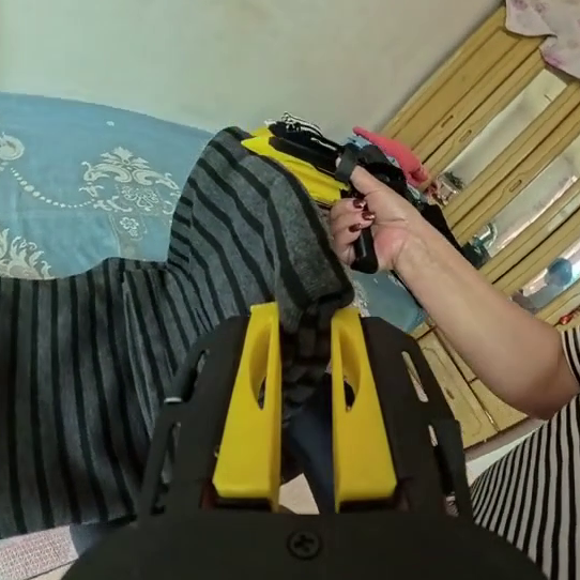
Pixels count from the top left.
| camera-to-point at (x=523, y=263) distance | 1.93 metres |
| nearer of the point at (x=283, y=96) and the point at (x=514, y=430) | the point at (x=283, y=96) |
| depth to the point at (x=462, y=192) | 2.19 metres |
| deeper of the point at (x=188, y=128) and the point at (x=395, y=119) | the point at (x=395, y=119) |
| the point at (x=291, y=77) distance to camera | 1.67 metres |
